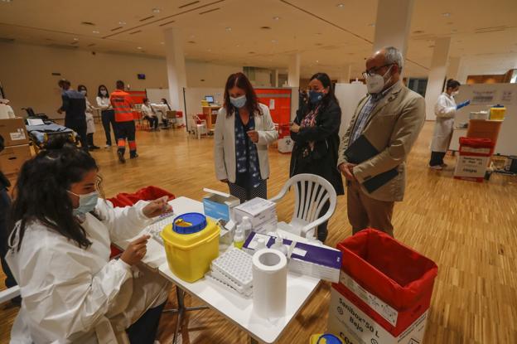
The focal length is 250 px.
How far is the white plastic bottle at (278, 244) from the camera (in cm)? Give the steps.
Opposite edges: (270, 246), (287, 254)
Actual size: about 7.6 cm
Size in the image = sqrt((287 - 270)^2 + (254 - 246)^2) = 19 px
Depth = focal length * actual size / size in the image = 250 * 7.6 / 19 = 100.0 cm
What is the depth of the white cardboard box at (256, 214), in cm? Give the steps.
Opposite edges: (231, 215), (276, 215)
Actual size: about 22.4 cm
Size in the image = 276 - 231 = 45 px
Depth = focal length * actual size / size in the image = 250 * 22.4 / 45 = 124.4 cm
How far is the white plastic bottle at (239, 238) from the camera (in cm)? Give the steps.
Opposite edges: (241, 224), (238, 248)
Actual size: about 10.9 cm
Size in the image = sqrt((241 - 238)^2 + (248 - 224)^2) = 24 px
Depth = focal length * actual size / size in the image = 250 * 10.9 / 24 = 113.5 cm
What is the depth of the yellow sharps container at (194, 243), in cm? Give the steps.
Opposite edges: (190, 212), (190, 282)
Actual size: about 27.0 cm
Size in the image = 282 - 212 = 70 px
Depth = focal length * actual size / size in the image = 250 * 27.0 / 70 = 96.4 cm
